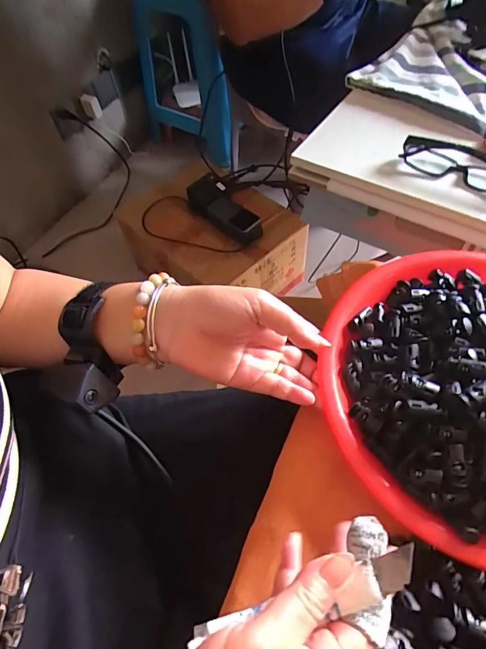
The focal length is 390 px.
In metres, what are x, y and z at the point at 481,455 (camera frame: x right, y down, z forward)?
(0.162, 0.089, 0.266)

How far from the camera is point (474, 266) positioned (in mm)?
369

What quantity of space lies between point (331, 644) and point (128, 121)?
1417 mm

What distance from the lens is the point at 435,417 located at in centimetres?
27.1

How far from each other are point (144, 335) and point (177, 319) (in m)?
0.029

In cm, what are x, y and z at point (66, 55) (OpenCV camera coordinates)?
(-46.3, -70.4, 102.5)

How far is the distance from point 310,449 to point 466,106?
501 millimetres

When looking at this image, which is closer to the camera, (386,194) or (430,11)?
(386,194)

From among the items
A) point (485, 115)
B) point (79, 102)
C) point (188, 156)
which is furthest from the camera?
point (188, 156)

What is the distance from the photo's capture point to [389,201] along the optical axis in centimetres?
44.7

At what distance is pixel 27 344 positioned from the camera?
33.4 centimetres

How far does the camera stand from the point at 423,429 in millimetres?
275

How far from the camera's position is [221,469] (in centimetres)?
36.7

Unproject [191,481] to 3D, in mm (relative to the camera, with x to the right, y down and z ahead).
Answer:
(-48, 144, 360)

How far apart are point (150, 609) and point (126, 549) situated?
4.7cm

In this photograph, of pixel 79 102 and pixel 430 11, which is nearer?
pixel 430 11

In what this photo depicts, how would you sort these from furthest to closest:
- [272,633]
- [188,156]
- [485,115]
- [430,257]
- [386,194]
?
[188,156] → [485,115] → [386,194] → [430,257] → [272,633]

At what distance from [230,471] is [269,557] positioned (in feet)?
0.329

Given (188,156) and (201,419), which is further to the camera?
(188,156)

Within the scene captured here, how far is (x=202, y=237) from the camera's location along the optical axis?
884 mm

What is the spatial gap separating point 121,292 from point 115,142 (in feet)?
3.719

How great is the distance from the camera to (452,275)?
37.3 cm

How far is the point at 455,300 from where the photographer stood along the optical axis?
325mm
